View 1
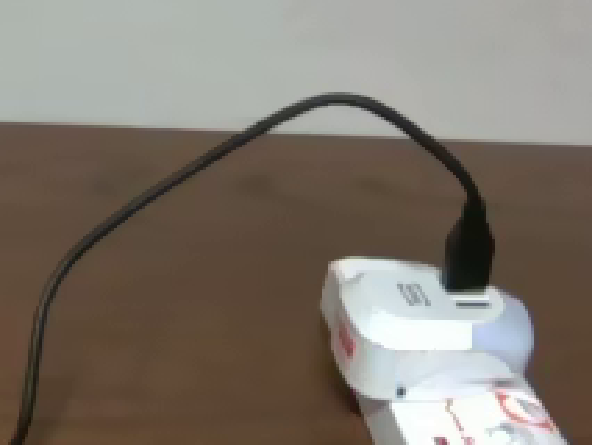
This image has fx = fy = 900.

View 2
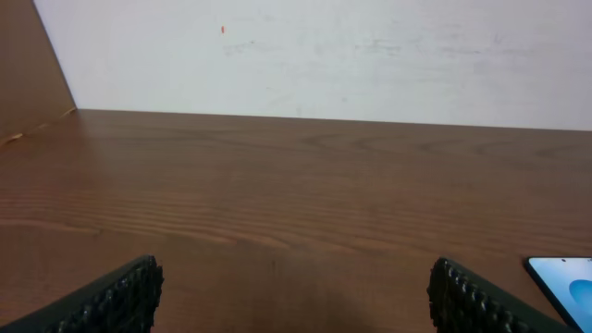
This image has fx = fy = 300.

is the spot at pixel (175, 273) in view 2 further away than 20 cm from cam yes
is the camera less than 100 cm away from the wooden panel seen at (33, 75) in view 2 yes
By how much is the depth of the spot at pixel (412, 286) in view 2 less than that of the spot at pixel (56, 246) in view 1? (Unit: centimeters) 17.6 cm
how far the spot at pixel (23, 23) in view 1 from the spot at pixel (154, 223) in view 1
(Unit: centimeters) 17.8 cm
